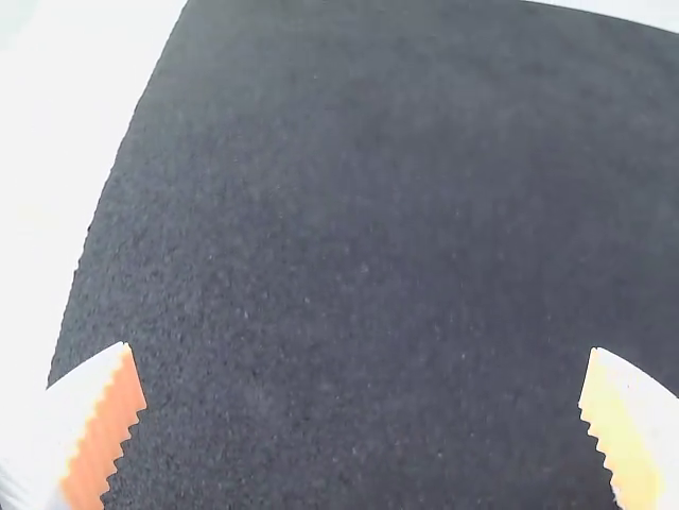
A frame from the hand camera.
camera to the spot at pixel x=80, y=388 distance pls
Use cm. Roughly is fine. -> 11cm.
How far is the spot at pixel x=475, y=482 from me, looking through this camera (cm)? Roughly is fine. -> 26cm.
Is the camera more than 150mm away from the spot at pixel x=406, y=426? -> Yes.
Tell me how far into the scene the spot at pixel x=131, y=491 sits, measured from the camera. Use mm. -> 243mm.
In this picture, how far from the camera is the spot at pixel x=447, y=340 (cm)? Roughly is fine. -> 31cm.
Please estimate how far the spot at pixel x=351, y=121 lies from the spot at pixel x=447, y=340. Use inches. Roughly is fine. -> 8in.
